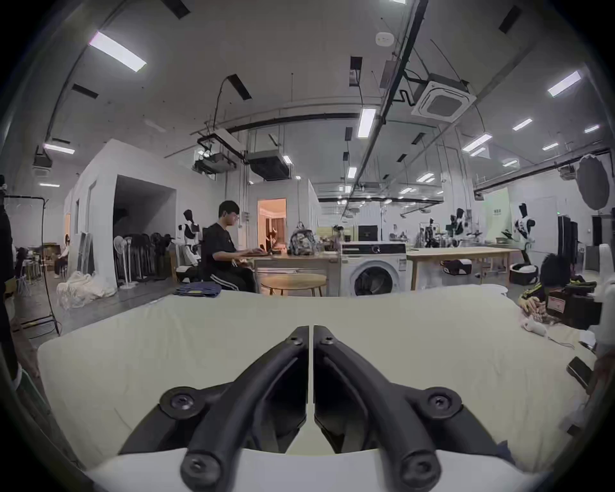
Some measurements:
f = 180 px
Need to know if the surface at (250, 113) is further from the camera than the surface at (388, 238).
no
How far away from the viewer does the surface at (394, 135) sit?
6.17 metres
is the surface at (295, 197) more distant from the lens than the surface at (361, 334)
yes
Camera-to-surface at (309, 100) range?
3.72 metres
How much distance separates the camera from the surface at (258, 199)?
6.65 metres
